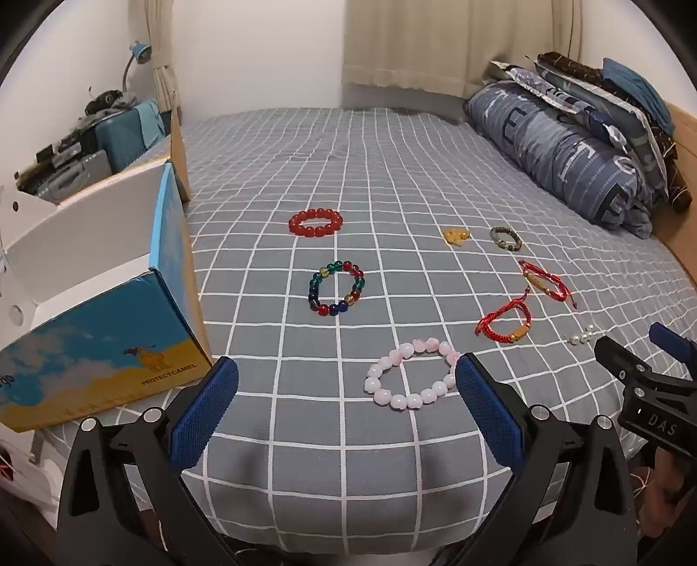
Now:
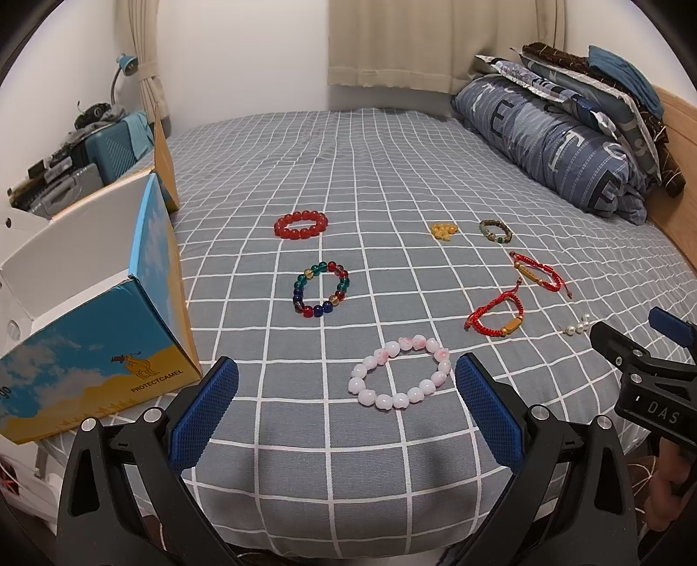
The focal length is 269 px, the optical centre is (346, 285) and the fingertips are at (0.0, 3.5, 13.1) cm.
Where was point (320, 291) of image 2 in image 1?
[336, 290]
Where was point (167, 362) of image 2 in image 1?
[182, 355]
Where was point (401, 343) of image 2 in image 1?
[415, 345]
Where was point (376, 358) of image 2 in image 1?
[391, 359]
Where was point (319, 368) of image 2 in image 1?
[334, 367]
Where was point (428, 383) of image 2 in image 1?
[440, 385]
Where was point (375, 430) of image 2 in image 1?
[389, 429]
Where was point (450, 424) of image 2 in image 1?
[461, 425]
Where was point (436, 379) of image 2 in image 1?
[448, 381]
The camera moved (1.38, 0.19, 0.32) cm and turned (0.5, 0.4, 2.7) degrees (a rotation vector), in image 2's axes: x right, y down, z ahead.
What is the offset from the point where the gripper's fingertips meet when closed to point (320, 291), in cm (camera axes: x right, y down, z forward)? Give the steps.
In image 1: (336, 290)
Lens distortion: small
Corrected for the turn = (336, 290) rotated by (-0.5, -0.4, -2.7) degrees = (334, 293)
Parallax in x = 334 − 320 = 14 px
Pixels from centre = 334 − 346 = -12 px
Depth = (focal length × move right − pixels from centre × move ahead) ÷ parallax = (269 × 1.38 − (-12) × 0.32) ÷ 14 = (371.22 − (-3.84)) ÷ 14 = 375.06 ÷ 14 = 26.8 cm
Right of the camera = (x − centre x) × depth ÷ focal length = (320 − 346) × 26.8 ÷ 269 = -2.6 cm
Down from the camera = (y − centre y) × depth ÷ focal length = (291 − 285) × 26.8 ÷ 269 = 0.6 cm
From the fingertips = (right, down, depth) − fingertips = (-2.6, 0.6, 26.8) − (0.0, 3.5, 13.1) = (-2.6, -2.9, 13.7) cm
Would closing now pinch that exact spot? no
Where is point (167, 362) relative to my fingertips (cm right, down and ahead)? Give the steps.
In image 1: (182, 355)
Lens distortion: too large to triangulate
Depth by eye ≈ 16.3 cm
Right of the camera ≈ -13.5 cm
Down from the camera ≈ 5.7 cm
From the fingertips = (right, down, depth) − fingertips = (-13.5, 5.7, 16.3) − (0.0, 3.5, 13.1) = (-13.5, 2.2, 3.2) cm
Would closing now pinch that exact spot? no
